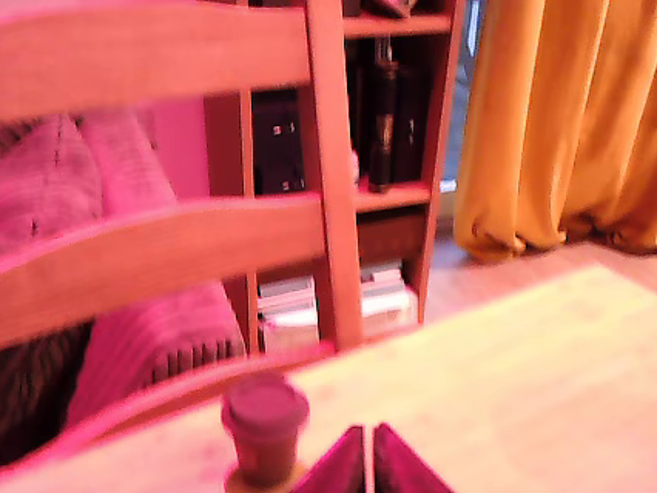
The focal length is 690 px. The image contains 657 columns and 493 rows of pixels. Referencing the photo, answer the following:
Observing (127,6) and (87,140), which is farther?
(87,140)

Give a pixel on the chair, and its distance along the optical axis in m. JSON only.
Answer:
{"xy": [116, 242], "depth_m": 0.461}

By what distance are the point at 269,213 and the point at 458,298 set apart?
128.4cm

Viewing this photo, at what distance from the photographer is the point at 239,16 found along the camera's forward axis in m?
0.463

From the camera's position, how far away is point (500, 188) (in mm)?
1744

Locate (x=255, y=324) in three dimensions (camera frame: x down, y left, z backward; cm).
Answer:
(14.8, 13.9, -130.8)

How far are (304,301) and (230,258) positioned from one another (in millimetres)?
863

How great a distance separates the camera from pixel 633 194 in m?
1.942

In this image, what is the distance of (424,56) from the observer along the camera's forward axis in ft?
4.134

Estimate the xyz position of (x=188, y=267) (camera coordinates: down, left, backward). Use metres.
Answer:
(0.015, 0.099, -0.494)

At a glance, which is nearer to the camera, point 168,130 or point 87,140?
point 87,140

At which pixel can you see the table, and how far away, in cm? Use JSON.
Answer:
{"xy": [583, 425], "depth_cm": 33.4}

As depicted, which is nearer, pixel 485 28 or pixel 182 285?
pixel 182 285

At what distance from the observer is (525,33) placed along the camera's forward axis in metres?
1.523

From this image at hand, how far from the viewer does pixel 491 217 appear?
5.915 ft

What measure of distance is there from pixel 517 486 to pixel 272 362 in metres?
0.288

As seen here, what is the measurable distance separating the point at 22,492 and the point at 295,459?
0.115m

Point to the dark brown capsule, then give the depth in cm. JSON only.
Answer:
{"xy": [266, 425], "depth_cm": 27.2}

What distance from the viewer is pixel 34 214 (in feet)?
2.422

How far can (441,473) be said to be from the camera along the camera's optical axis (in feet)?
0.999
